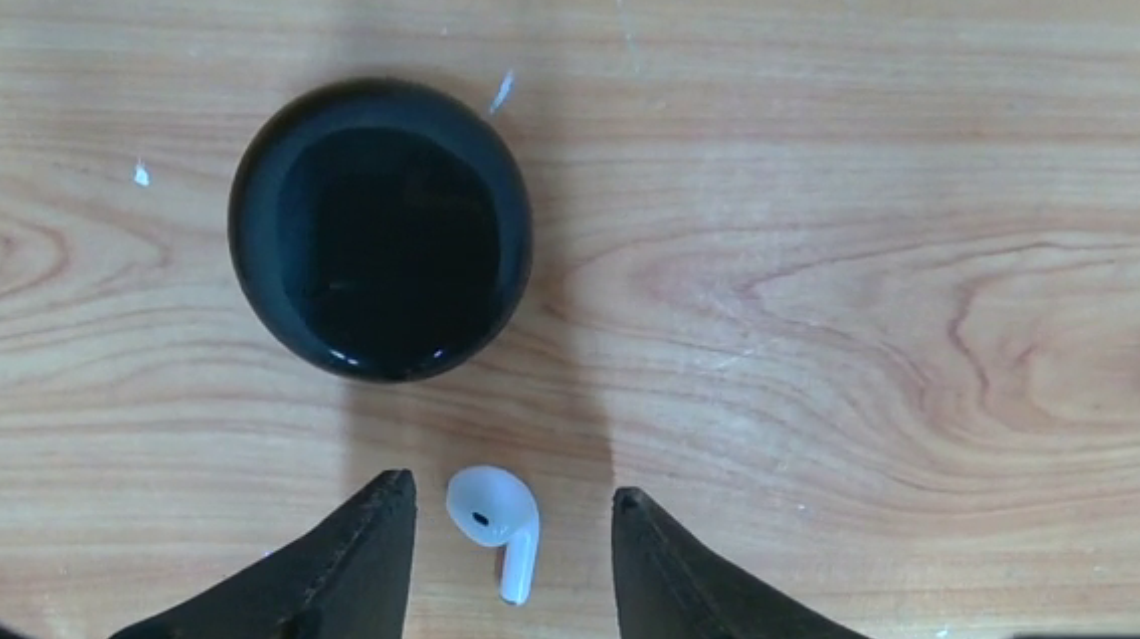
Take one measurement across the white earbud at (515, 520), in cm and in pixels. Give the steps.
Real size ≈ 1.4 cm
Endpoints: (481, 543), (537, 507)
Apparent size = √((537 - 481)² + (543 - 507)²) = 67 px
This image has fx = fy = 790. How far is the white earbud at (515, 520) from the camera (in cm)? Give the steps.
Distance from the camera = focal length × real size / apparent size = 790 × 1.4 / 67 = 16.5 cm
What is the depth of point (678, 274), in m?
0.144
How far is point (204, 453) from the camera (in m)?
0.157
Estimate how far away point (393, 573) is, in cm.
12.6
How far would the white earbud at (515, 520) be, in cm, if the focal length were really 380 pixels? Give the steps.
Distance from the camera = focal length × real size / apparent size = 380 × 1.4 / 67 = 7.9 cm
